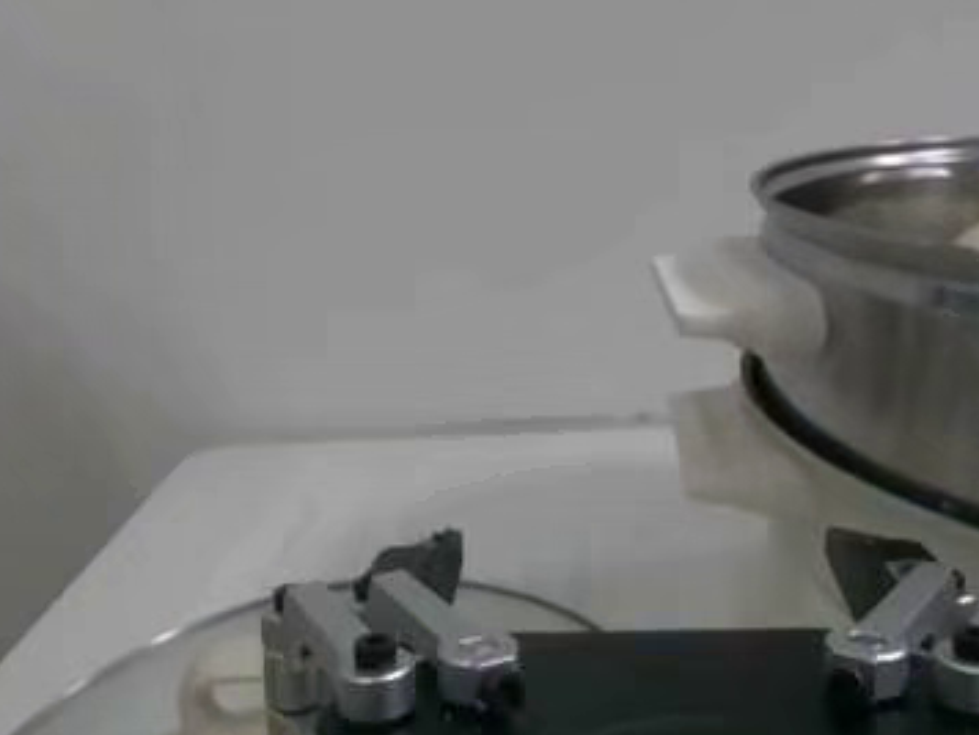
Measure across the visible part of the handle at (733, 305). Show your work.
True size ≈ 4.2 cm
Endpoints: (677, 323), (809, 283)
Size in the image = √((809 − 677)² + (323 − 283)²) = 138 px
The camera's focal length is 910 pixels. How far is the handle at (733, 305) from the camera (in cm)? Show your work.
Distance from the camera = focal length × true size ÷ size in the image = 910 × 4.2 ÷ 138 = 27.7 cm
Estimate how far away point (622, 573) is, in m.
0.488
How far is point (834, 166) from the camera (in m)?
0.401
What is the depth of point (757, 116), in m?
0.610
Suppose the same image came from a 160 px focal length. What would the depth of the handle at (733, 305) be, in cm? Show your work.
Distance from the camera = focal length × true size ÷ size in the image = 160 × 4.2 ÷ 138 = 4.9 cm
